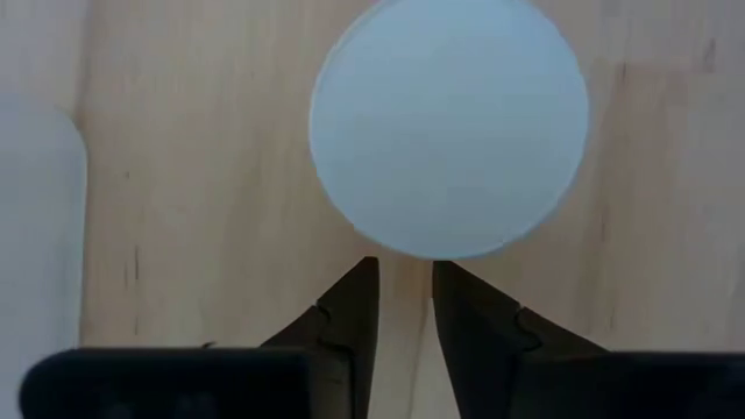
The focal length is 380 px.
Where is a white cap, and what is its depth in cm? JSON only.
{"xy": [448, 129], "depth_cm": 6.5}
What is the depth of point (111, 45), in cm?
13.7
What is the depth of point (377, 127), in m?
0.066
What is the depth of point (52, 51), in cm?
13.8
